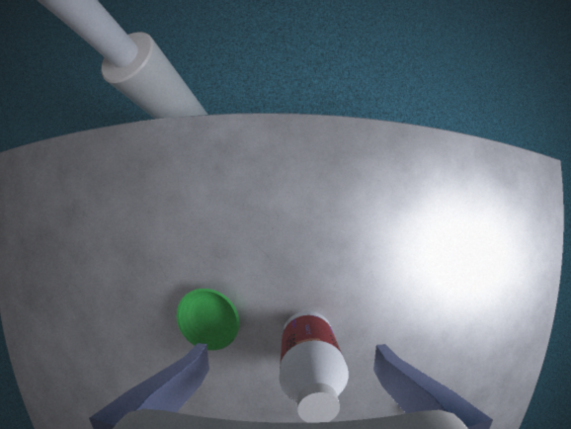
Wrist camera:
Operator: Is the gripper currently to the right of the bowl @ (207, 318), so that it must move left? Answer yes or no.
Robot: Yes.
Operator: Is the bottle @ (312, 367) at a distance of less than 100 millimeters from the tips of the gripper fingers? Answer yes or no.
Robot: Yes.
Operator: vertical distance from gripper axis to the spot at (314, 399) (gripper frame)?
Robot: Down 52 millimeters.
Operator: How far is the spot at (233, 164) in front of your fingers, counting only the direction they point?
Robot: 191 millimeters.
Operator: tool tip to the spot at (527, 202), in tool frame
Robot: Right 358 millimeters, then up 104 millimeters, then forward 193 millimeters.
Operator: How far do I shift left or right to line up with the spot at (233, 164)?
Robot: Left 68 millimeters.
